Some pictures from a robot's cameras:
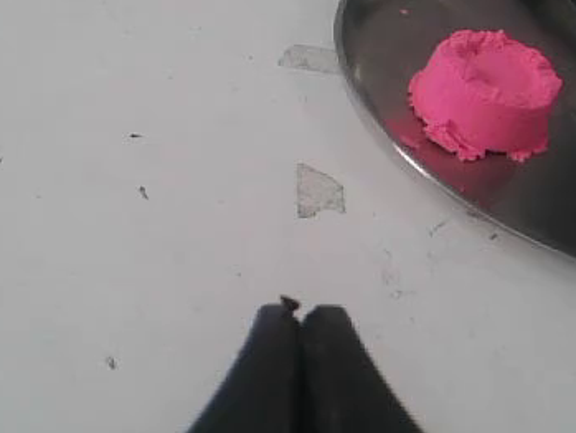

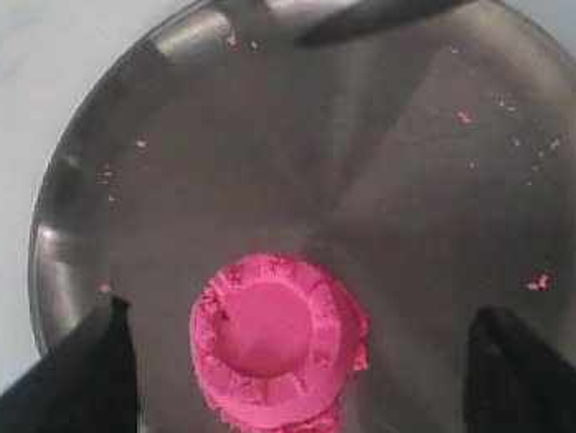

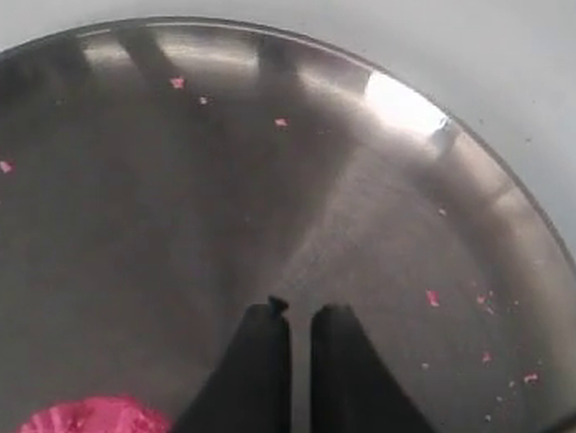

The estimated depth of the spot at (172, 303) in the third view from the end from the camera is 11.2 inches.
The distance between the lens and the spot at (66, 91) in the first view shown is 13.6 inches.
